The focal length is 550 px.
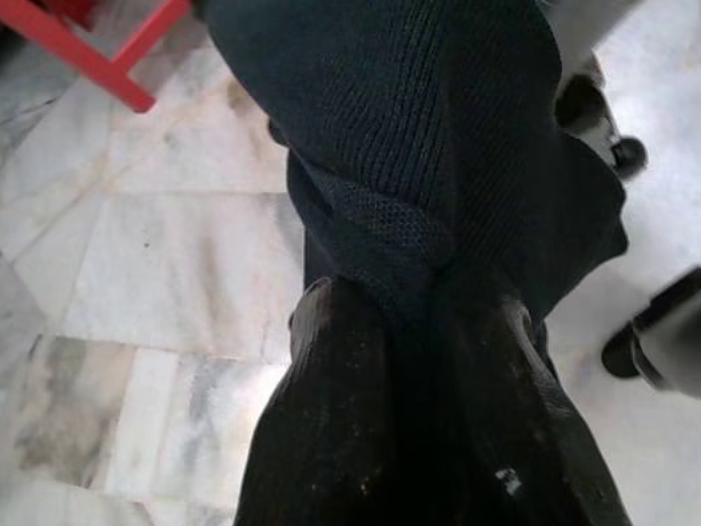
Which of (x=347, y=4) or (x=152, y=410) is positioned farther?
(x=152, y=410)

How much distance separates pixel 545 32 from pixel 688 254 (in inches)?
29.99

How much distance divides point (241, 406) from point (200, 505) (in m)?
0.199

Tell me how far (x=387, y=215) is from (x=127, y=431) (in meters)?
1.129

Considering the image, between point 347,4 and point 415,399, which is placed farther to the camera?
point 347,4

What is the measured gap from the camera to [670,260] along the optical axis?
738mm

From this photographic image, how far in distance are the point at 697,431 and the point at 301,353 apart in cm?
80.9

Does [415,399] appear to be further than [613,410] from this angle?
No

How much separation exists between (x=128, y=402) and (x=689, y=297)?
1003 millimetres

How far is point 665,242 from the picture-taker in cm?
74.4

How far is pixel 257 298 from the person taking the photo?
987 mm

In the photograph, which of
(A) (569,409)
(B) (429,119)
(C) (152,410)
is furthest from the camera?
(C) (152,410)

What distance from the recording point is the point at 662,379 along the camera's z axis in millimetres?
441

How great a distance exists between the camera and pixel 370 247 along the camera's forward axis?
0.084m

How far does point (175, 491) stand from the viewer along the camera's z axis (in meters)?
1.009

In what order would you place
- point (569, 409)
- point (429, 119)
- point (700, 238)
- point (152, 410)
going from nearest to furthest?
point (569, 409) → point (429, 119) → point (700, 238) → point (152, 410)

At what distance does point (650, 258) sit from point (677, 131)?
0.629 ft

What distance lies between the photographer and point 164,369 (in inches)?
41.18

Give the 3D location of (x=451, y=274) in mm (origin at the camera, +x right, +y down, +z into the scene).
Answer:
(15, 2, 80)

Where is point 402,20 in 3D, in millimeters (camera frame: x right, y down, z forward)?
(8, -39, 87)

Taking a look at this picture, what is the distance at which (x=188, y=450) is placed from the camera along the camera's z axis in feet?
3.303

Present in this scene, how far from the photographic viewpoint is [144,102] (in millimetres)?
1137

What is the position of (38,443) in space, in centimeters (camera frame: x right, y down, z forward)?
(-66.3, 38.4, 115.1)
